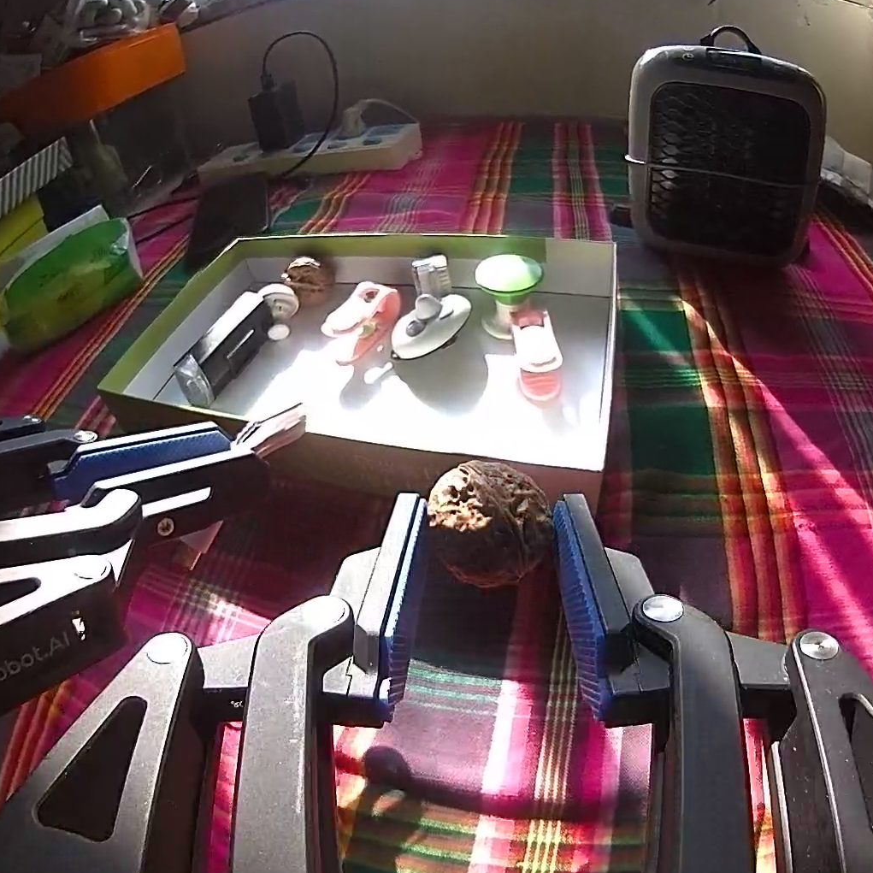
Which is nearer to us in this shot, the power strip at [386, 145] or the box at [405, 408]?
The box

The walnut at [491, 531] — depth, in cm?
10.9 cm

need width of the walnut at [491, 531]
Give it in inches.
1.1 in

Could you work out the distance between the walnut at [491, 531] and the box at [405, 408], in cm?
13.6 cm

